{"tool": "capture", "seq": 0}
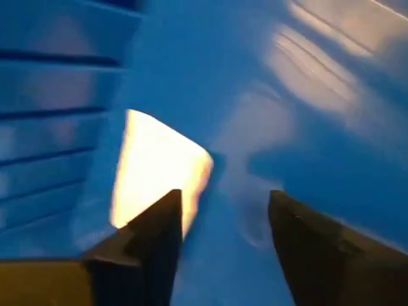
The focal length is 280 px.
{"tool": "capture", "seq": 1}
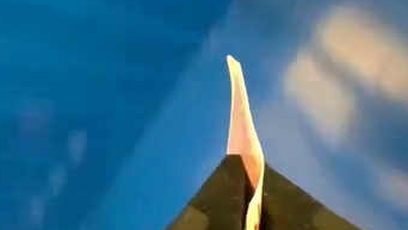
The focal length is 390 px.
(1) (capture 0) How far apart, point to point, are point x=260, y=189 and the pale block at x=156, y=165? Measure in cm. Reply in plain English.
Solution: Around 5.8 cm, point to point.
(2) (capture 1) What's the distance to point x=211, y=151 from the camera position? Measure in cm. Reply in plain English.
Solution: 26.5 cm, roughly.
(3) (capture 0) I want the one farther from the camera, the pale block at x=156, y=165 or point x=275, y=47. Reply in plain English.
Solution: The pale block at x=156, y=165.
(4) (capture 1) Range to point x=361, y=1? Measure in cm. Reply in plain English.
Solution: Roughly 21.5 cm.
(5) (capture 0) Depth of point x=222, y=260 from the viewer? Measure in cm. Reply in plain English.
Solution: Close to 14.2 cm.
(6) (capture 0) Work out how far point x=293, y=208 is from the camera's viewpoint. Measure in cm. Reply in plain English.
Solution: That's 8.6 cm.
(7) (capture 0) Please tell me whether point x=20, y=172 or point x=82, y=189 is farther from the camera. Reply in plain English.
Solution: Point x=82, y=189 is deeper.
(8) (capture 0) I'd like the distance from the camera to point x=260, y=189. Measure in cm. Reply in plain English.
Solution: I'd say 12.3 cm.
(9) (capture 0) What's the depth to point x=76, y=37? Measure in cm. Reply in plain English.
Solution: The camera is 11.6 cm from point x=76, y=37.
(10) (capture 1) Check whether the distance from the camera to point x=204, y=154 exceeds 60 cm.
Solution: no
